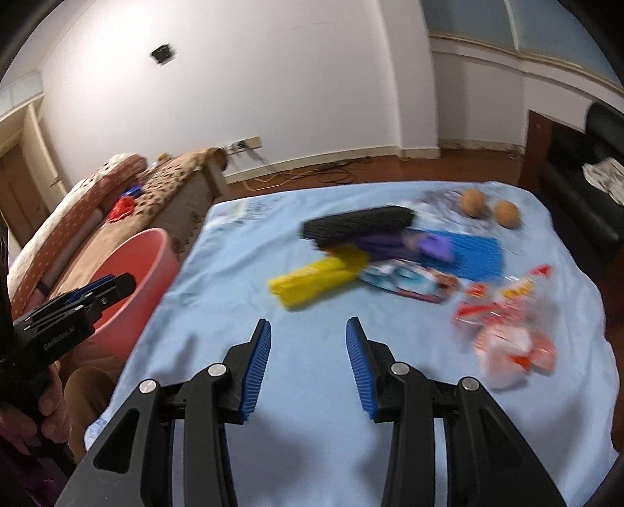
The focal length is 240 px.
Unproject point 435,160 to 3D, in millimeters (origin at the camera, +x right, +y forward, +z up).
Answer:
(886, 1420, 737)

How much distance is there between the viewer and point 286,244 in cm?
28.9

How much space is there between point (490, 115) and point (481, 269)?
207.9 centimetres

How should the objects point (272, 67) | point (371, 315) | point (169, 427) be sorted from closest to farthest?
point (169, 427)
point (371, 315)
point (272, 67)

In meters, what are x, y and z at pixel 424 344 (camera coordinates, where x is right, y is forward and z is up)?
(0.090, 0.167, -0.063)

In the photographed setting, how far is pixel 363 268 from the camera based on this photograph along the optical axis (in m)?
0.212

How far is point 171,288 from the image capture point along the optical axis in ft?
0.858

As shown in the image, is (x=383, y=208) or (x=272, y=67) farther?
(x=272, y=67)

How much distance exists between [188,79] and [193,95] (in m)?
0.143

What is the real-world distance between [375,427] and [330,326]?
0.094 meters

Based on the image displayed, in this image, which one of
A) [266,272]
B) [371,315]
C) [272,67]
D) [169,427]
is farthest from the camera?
[272,67]

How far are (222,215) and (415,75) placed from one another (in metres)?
1.513

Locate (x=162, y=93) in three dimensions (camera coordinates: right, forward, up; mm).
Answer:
(-1111, 1205, 1288)

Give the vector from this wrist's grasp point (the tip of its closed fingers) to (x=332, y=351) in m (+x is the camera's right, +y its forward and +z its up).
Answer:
(0.017, 0.055, -0.034)

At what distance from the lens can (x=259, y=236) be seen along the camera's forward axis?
312 millimetres

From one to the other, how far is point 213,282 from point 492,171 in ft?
6.019

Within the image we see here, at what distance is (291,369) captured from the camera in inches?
7.13

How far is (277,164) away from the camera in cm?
166.5

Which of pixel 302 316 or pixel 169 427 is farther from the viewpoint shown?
pixel 302 316

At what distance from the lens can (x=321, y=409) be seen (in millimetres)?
152

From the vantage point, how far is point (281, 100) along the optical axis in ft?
4.384

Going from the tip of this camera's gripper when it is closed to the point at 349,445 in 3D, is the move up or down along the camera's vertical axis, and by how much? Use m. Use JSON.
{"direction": "down", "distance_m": 0.086}

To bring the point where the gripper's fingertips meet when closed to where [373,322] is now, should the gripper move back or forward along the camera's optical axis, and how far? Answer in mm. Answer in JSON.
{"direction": "forward", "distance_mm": 65}

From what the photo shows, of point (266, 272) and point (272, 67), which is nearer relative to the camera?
point (266, 272)

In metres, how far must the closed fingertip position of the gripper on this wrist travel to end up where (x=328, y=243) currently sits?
0.077

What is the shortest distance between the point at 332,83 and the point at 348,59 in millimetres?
209

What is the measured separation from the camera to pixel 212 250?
1.021 ft
